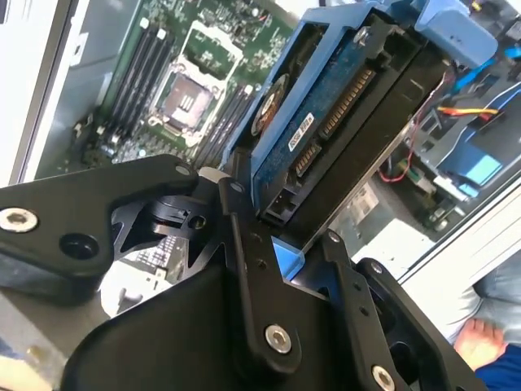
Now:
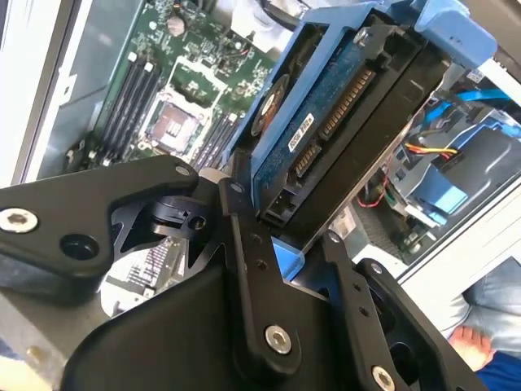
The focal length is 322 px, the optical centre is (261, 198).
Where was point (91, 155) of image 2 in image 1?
[99, 131]
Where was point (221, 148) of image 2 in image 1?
[235, 125]
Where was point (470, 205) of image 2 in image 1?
[503, 177]
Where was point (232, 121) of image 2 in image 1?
[247, 94]
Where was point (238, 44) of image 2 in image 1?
[255, 10]
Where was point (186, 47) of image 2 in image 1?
[200, 14]
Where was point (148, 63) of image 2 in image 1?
[161, 30]
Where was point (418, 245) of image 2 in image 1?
[444, 222]
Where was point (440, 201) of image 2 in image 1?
[471, 172]
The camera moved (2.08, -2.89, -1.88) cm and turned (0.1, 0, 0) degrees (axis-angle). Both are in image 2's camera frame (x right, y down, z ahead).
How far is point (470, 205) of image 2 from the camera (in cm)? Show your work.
Match in image 1: (503, 177)
Lens distortion: small
Without the rotation = (503, 177) rotated by (-0.1, 0, 0) degrees = (503, 178)
Shift in x = 503 - 470 = 33 px
Pixels from centre = 503 - 261 = 242 px
Depth = (focal length * move right - pixels from centre * move ahead) / shift = (322 * 2.08 - 242 * (-1.88)) / 33 = (669.76 - (-454.96)) / 33 = 1124.72 / 33 = 34.1 cm
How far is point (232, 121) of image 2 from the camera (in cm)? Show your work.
Match in image 1: (247, 94)
Lens distortion: small
Without the rotation = (247, 94) rotated by (-0.1, 0, 0) degrees = (247, 95)
Shift in y = 95 - 121 = -26 px
Pixels from centre = 95 - 198 = -103 px
Depth = (focal length * move down - pixels from centre * move ahead) / shift = (322 * (-2.89) - (-103) * (-1.88)) / (-26) = (-930.58 - 193.64) / (-26) = -1124.22 / (-26) = 43.2 cm
